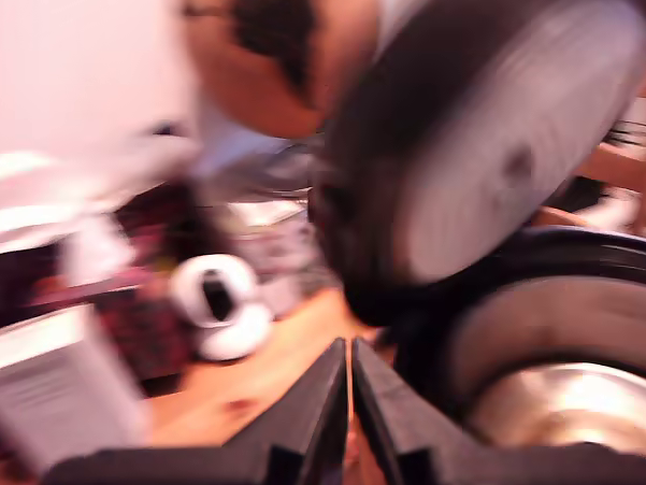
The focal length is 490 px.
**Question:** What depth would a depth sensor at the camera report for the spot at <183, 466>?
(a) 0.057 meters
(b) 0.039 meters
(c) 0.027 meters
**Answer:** (a) 0.057 meters

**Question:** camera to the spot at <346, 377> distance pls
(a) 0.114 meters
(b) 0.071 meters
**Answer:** (a) 0.114 meters

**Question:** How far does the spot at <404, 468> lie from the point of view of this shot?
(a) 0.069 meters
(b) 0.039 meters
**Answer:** (a) 0.069 meters

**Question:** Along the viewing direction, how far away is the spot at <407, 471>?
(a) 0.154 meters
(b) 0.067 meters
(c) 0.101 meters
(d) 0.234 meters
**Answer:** (b) 0.067 meters

